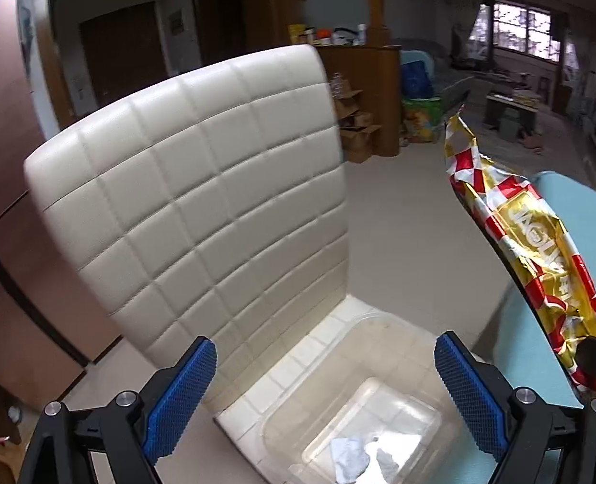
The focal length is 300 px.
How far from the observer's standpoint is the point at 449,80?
2.957 meters

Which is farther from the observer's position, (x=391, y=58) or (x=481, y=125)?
(x=481, y=125)

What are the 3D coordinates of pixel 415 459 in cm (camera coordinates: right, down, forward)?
(16.5, 32.1, 32.0)

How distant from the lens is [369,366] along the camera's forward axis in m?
0.451

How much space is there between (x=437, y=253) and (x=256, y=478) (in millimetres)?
1231

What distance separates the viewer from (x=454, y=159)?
144 mm

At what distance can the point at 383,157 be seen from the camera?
2145mm

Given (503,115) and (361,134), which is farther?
(503,115)

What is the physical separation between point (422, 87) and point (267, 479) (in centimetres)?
273.9

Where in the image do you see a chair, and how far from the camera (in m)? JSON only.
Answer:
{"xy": [206, 198], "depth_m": 0.322}

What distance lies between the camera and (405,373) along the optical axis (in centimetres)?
42.5

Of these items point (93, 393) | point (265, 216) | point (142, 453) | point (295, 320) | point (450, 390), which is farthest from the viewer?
point (93, 393)

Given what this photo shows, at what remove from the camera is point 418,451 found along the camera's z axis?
1.085ft

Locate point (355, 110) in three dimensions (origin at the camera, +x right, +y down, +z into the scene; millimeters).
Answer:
(403, -976, 1992)

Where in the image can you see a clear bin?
[426, 352]

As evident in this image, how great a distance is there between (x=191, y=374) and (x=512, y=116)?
3.243m

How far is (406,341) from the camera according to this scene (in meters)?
0.393

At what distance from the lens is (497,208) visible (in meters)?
0.132

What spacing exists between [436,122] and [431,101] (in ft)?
0.692
